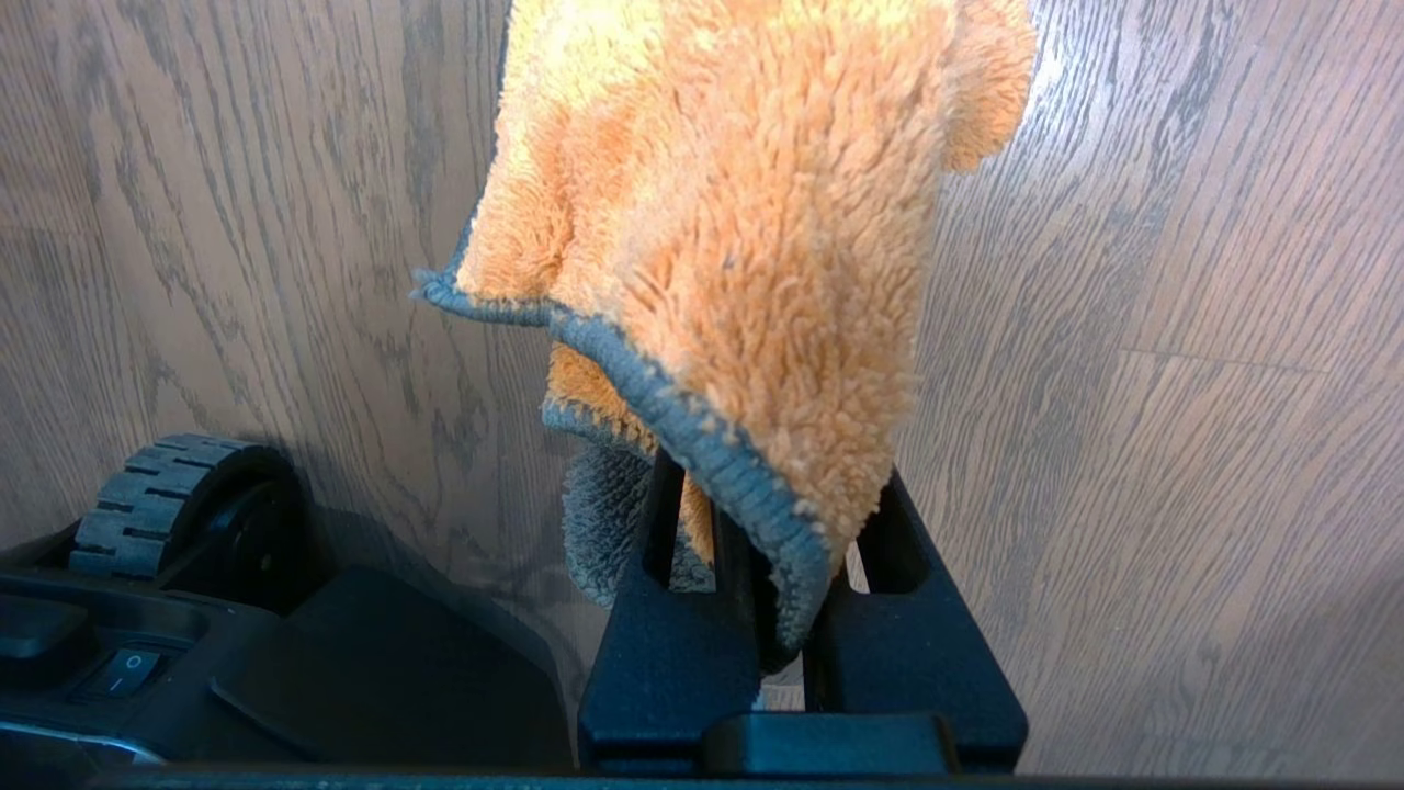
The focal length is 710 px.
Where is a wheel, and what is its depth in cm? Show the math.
Pixel: (162, 497)
Edges: (135, 453), (194, 537)
Span in the image = √((194 − 135)² + (537 − 453)²) = 103 px
Physical span ≈ 6.1 cm
Depth = focal length × physical span / span in the image = 710 × 6.1 / 103 = 42.0 cm
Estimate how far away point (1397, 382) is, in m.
0.423
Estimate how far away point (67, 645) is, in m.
0.325
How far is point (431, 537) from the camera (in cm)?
52.0
